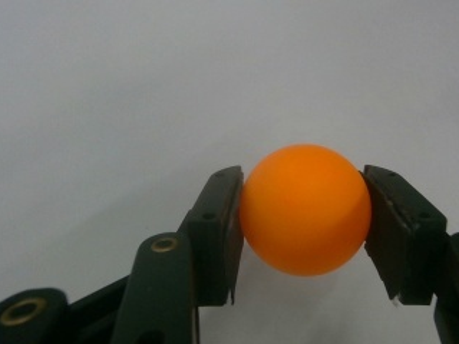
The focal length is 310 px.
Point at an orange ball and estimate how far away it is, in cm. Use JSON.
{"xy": [304, 208], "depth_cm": 6.8}
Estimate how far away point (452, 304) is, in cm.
6.4
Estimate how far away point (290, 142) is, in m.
0.173
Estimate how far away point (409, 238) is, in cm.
6.6
